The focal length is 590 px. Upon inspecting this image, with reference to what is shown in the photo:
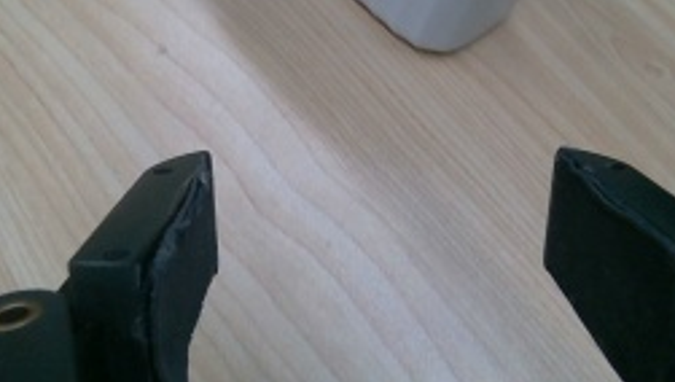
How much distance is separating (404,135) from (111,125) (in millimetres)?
102

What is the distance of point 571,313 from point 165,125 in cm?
15.0

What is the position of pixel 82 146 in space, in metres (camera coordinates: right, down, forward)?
(-0.081, -0.014, 0.184)

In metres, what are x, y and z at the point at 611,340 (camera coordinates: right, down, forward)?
(0.039, 0.021, 0.085)

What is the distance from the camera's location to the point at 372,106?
217 mm

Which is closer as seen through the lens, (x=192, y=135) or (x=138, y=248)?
(x=138, y=248)

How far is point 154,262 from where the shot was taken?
0.070 meters

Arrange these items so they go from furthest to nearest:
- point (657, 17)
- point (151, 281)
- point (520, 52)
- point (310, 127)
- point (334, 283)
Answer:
point (657, 17) → point (520, 52) → point (310, 127) → point (334, 283) → point (151, 281)

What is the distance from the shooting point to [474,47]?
0.243 meters

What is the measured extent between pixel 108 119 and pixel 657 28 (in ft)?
0.825

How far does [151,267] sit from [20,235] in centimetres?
12.1

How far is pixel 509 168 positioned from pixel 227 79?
0.109 metres

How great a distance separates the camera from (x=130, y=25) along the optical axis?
207 mm

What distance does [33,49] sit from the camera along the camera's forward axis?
0.637 feet

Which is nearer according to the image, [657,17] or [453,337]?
[453,337]

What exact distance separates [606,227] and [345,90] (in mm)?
145

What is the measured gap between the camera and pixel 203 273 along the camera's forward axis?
9.1 centimetres

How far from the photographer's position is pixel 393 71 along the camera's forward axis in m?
0.227

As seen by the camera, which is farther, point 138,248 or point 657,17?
point 657,17

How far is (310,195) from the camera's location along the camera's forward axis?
0.195 m

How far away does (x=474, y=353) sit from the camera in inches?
7.29

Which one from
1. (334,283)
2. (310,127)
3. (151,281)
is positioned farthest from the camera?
(310,127)

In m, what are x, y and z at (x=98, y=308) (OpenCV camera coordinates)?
(-0.027, 0.013, 0.068)
